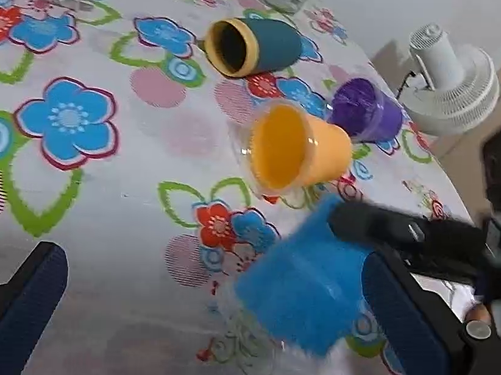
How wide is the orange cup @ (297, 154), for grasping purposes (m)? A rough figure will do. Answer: 0.09 m
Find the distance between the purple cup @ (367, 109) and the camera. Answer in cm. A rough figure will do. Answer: 38 cm
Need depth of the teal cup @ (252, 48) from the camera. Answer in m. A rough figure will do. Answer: 0.37 m
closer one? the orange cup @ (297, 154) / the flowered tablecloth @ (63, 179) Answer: the flowered tablecloth
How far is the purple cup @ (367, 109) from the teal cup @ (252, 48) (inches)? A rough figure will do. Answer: 6 in
